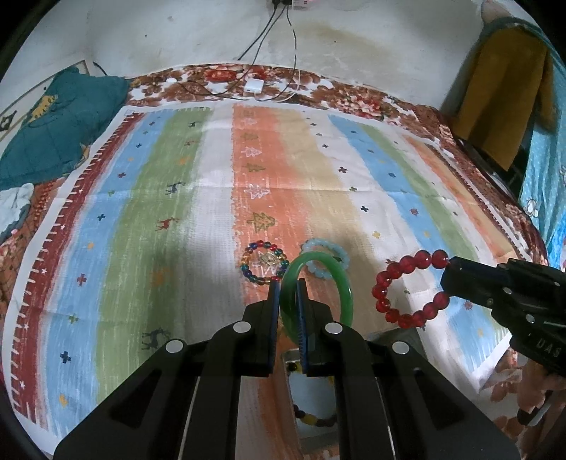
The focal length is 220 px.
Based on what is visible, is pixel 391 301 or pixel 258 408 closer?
pixel 258 408

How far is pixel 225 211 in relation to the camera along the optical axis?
320mm

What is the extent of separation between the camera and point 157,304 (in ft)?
0.686

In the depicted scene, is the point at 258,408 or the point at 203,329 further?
the point at 203,329

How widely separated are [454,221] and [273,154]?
0.485m

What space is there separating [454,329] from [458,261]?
9.59 inches

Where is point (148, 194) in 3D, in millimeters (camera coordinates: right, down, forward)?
(-233, -66, 310)

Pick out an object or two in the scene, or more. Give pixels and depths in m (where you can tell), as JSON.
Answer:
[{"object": "multicoloured bead bracelet", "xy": [264, 262]}, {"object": "green bangle", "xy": [345, 294]}, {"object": "yellow garment", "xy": [502, 92]}, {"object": "pale blue bead bracelet", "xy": [344, 258]}, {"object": "teal cushion", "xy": [57, 134]}, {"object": "striped cloth", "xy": [198, 219], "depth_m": 0.299}]

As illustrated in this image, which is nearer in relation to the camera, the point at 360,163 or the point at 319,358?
the point at 319,358

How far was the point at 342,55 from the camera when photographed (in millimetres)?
763

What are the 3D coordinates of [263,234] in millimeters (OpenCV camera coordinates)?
(-34, 1, 307)

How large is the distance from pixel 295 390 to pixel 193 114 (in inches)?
26.27

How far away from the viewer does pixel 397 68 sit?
0.807 m

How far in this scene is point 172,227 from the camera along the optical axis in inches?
11.07

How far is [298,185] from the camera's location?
1.289 ft

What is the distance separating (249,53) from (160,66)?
1.373 ft

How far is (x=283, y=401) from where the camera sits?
0.142 m

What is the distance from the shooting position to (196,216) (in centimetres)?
30.2
